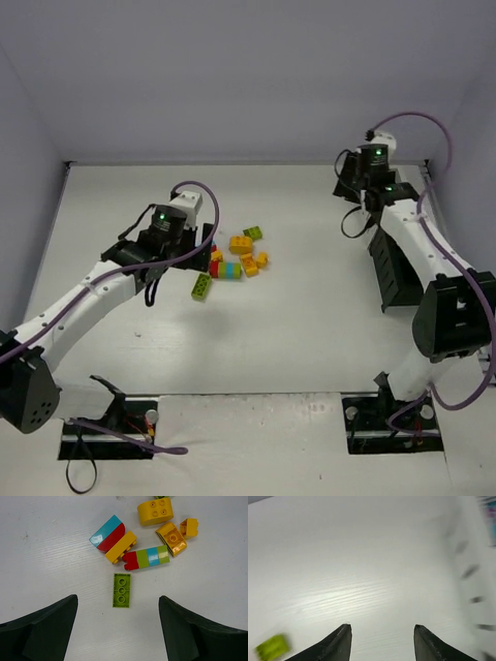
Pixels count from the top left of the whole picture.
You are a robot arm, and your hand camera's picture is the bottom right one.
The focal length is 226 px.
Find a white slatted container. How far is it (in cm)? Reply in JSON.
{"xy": [486, 548], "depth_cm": 19.6}
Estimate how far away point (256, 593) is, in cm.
38.3
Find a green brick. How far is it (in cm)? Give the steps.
Pixel: (272, 646)
Edges: (268, 639), (278, 657)
Size in the image = √((278 - 268)² + (657 - 639)²) = 21 px
Actual size ≈ 3.3 cm
Depth = focal length × actual size / size in the image = 226 × 3.3 / 21 = 35.5 cm
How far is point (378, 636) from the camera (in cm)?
33.7
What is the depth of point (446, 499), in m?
0.34
